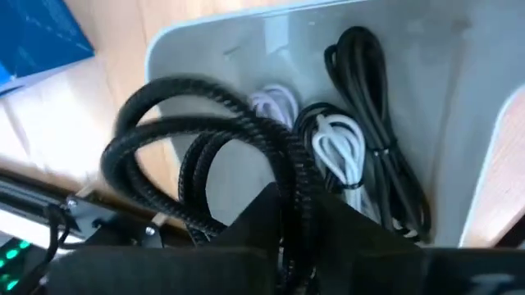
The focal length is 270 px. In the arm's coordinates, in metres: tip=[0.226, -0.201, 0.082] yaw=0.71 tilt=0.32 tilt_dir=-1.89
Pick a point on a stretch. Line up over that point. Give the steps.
Stretch: pixel (299, 192)
Where the gripper would land: (315, 117)
Error right in the picture ≈ 0.007 m (as if seen from straight overhead; perspective puts the point's pixel left of the landing spot)
Error up in the picture ≈ 0.015 m (as if seen from straight overhead; perspective puts the point's pixel below the landing spot)
Picture right, in the arm's axes = (cos(yaw), sin(yaw)) = (cos(0.71), sin(0.71)) = (0.758, 0.652)
Picture up, in the arm's axes = (-sin(yaw), cos(yaw)) = (-0.652, 0.758)
Move = error right * picture right + error up * picture up = 0.007 * (0.758, 0.652) + 0.015 * (-0.652, 0.758) = (-0.004, 0.016) m
New position = tip + move = (0.226, -0.201) + (-0.004, 0.016) = (0.222, -0.185) m
Length of the move = sqrt((-0.004)^2 + 0.016^2) = 0.016 m
Lined up before the move (within 0.02 m)? 0.016 < 0.02, so yes
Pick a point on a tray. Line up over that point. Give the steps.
Tray: pixel (459, 97)
Where the gripper would land: (315, 117)
Error right in the picture ≈ 0.086 m
Error up in the picture ≈ 0.019 m
Picture right, in the arm's axes = (cos(yaw), sin(yaw)) = (cos(0.71), sin(0.71)) = (0.758, 0.652)
Picture up, in the arm's axes = (-sin(yaw), cos(yaw)) = (-0.652, 0.758)
Move = error right * picture right + error up * picture up = 0.086 * (0.758, 0.652) + 0.019 * (-0.652, 0.758) = (0.053, 0.070) m
New position = tip + move = (0.226, -0.201) + (0.053, 0.070) = (0.279, -0.131) m
Length of the move = sqrt(0.053^2 + 0.070^2) = 0.088 m
Lined up before the move (within 0.02 m)? 0.088 >= 0.02, so no
